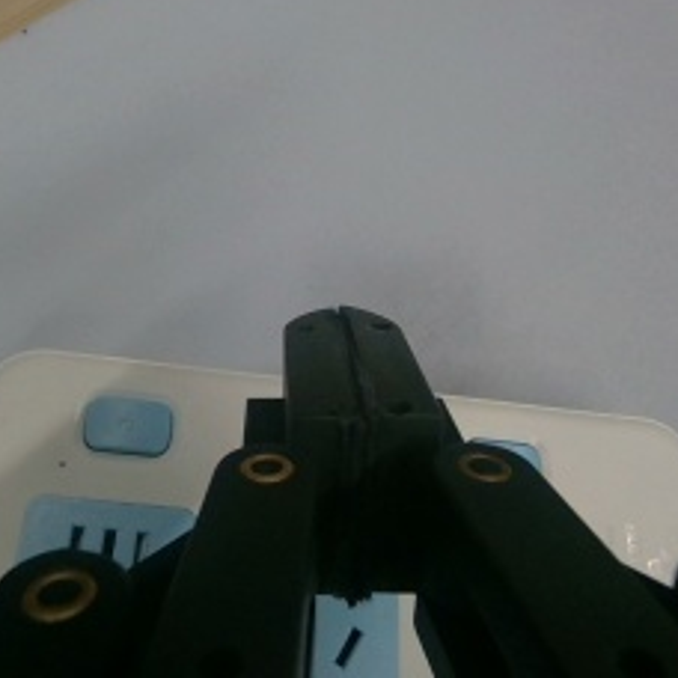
Operator: Measure the blue button at (129, 423) to the power strip at (599, 462), straight line. Report lengths in meters. Answer in JSON.
Robot: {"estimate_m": 0.109}
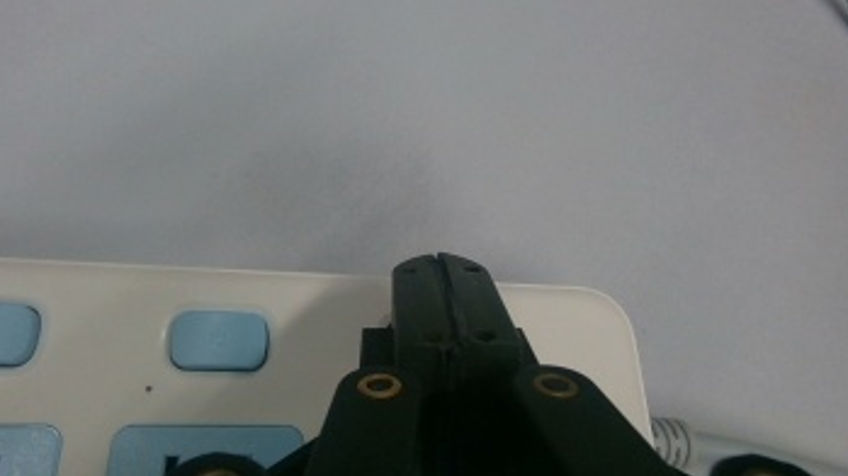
Operator: Measure the socket at (142, 455) to the blue switch button at (219, 341), straight line. Report lengths in meters. Answer in JSON.
Robot: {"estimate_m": 0.024}
